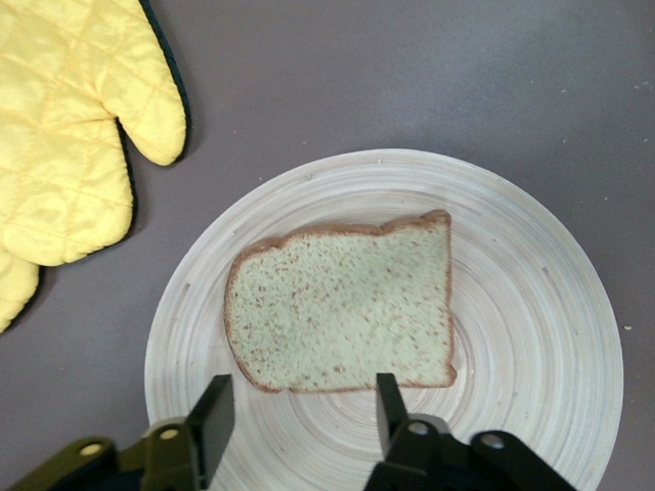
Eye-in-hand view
Question: Vertically, in the tool's frame, how far is it from the tool tip's line to the toast (inches)?
Answer: up 0.1

Question: Teleop check — nudging the hand 2in forward, would it still be short of the toast? Yes or no?
Answer: yes

Question: Where's the toast relative to the claw, left or right?
Answer: right

